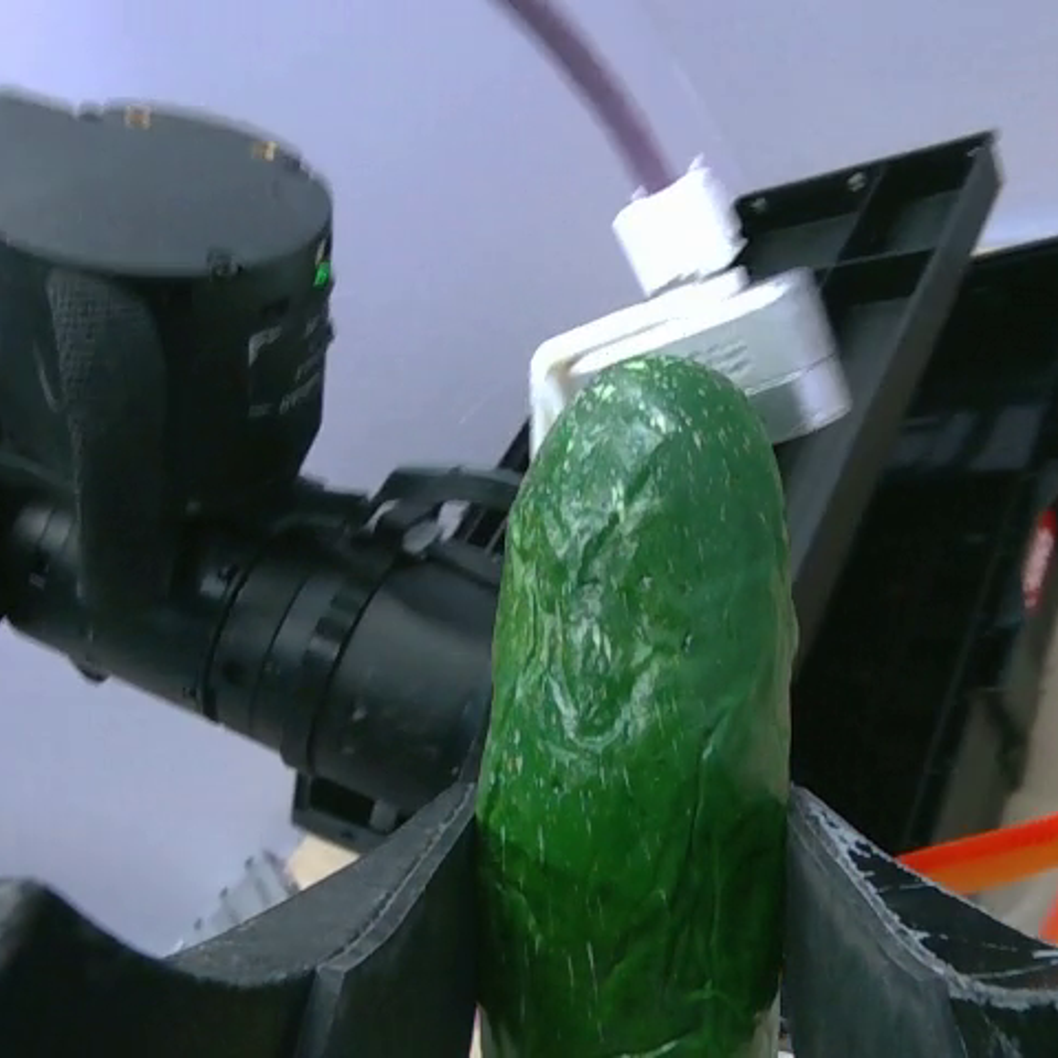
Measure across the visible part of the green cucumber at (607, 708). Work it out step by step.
Actual span ≈ 3.7 cm
Opposite edges: (495, 703), (787, 717)
Span in pixels = √((787 − 495)² + (717 − 703)²) = 292 px
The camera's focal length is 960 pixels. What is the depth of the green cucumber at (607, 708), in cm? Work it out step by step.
Depth = focal length × actual span ÷ span in pixels = 960 × 3.7 ÷ 292 = 12.2 cm
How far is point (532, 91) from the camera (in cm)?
78.3
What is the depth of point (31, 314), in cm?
14.3
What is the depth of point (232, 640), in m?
0.190
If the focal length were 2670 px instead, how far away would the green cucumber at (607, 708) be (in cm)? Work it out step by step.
Depth = focal length × actual span ÷ span in pixels = 2670 × 3.7 ÷ 292 = 33.8 cm
